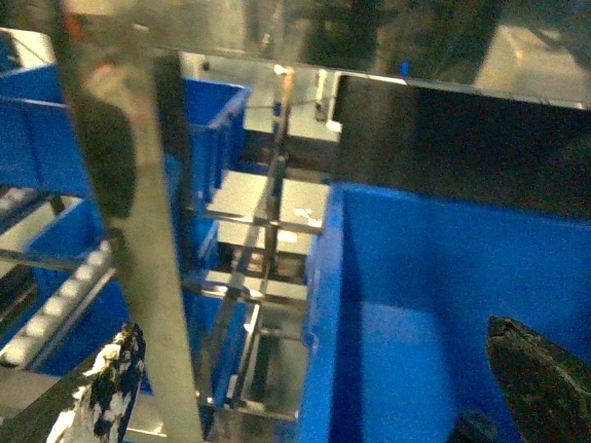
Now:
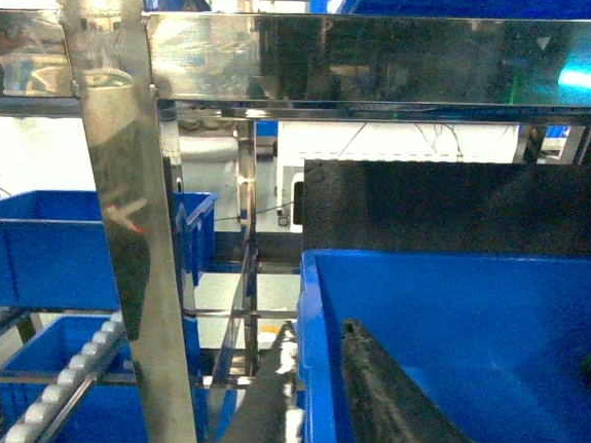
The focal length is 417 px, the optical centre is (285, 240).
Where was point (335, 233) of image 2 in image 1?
[371, 165]
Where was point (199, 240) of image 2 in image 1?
[226, 141]
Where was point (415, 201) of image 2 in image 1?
[471, 144]
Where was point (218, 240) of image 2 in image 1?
[247, 139]
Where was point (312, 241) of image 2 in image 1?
[345, 170]
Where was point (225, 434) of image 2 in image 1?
on the gripper
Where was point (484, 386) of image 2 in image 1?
hidden
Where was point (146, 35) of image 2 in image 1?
out of view
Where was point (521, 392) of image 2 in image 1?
hidden
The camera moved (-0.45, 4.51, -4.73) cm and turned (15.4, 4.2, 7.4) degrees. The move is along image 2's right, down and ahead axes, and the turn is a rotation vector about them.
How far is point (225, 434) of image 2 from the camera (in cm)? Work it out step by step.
Same point in image 1: it moves with the camera, so can't triangulate
Estimated depth ≈ 6.4 cm
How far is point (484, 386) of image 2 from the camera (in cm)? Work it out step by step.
Same point in image 1: hidden, so can't triangulate
Estimated depth ≈ 54.0 cm
